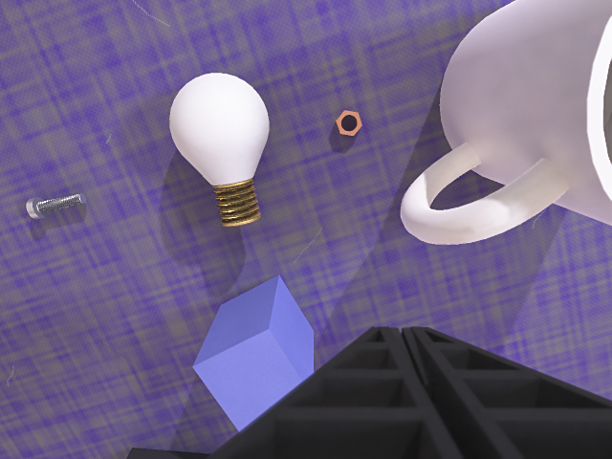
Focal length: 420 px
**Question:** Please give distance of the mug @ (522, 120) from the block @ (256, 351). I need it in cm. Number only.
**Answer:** 11.2

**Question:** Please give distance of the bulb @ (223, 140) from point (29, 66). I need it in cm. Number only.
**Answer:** 9.8

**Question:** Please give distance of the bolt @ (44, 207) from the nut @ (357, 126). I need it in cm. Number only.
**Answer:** 14.0

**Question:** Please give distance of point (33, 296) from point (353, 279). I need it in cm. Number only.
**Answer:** 15.5

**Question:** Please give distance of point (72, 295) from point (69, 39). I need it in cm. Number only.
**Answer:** 11.5

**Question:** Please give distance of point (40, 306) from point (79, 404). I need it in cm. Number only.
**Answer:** 5.8

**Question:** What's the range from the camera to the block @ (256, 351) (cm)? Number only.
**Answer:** 15.1

